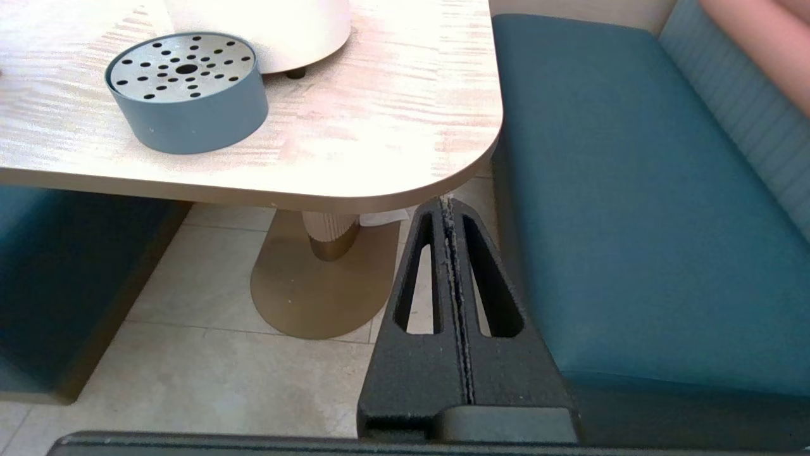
- the drip tray width, estimated: 11.3 cm
